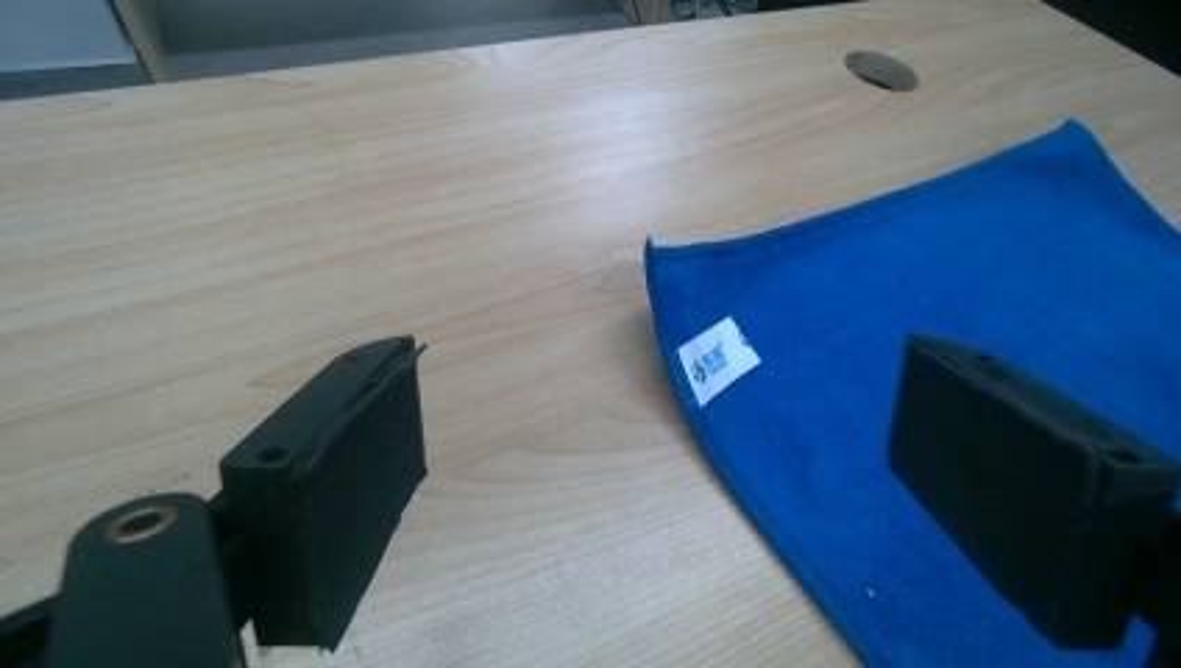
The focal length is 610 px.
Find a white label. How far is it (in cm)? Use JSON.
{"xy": [720, 360], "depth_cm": 21.5}
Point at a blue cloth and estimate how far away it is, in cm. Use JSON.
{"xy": [948, 279], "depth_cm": 26.9}
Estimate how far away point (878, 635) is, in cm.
17.1
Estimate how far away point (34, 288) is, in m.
0.202
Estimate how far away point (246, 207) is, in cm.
23.9
